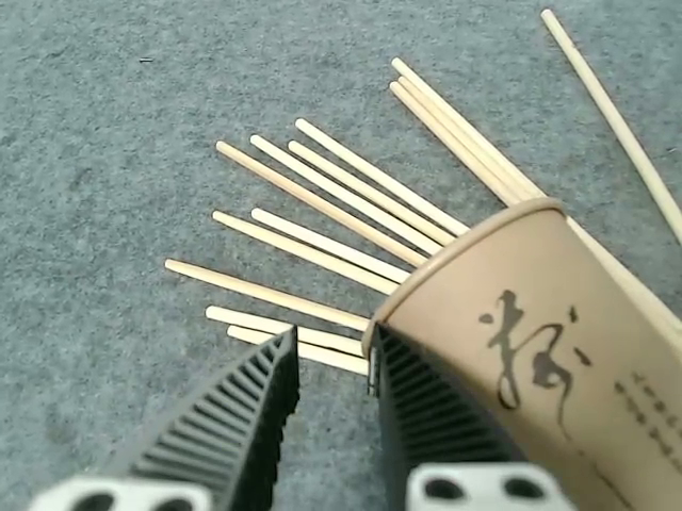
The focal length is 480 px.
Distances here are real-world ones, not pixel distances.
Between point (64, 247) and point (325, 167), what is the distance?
0.437 ft

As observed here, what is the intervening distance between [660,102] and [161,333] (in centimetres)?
25.1

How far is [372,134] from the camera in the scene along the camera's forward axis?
244mm

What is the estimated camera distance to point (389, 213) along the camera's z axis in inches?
8.48

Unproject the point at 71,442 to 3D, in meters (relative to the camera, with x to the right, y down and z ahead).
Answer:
(-0.102, 0.071, 0.183)

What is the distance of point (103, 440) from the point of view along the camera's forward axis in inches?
7.17

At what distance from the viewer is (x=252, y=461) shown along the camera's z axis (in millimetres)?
86

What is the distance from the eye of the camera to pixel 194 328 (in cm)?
20.2

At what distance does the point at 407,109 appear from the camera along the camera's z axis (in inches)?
9.83

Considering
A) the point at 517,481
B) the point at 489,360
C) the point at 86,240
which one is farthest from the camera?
the point at 86,240

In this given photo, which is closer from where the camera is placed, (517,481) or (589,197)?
(517,481)

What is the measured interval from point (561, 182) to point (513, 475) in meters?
0.170

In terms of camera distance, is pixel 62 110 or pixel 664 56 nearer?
pixel 664 56

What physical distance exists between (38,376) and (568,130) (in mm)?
258

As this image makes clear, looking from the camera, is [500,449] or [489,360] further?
[489,360]

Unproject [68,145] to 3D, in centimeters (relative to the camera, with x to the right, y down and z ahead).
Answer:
(-15.5, -6.3, 27.6)

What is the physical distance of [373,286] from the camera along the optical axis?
197mm

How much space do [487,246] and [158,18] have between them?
1.034ft

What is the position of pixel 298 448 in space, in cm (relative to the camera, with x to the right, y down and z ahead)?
(-1.4, 6.8, 17.0)

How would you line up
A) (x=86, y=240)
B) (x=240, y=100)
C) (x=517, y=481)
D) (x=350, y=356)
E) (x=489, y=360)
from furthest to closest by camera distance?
(x=240, y=100), (x=86, y=240), (x=350, y=356), (x=489, y=360), (x=517, y=481)

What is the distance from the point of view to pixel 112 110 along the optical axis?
28.7 cm

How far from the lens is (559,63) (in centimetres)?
25.1

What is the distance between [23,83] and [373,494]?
32.9cm
